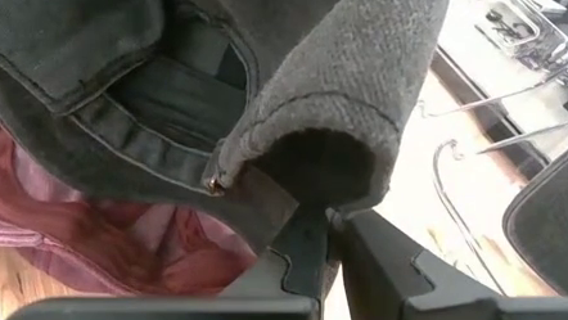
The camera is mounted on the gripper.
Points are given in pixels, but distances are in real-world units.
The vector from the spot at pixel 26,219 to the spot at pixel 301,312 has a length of 20 cm.
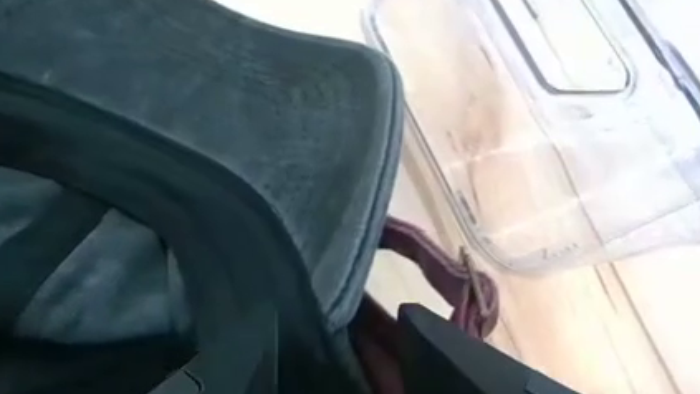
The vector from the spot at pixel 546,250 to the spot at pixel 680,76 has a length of 13 cm.
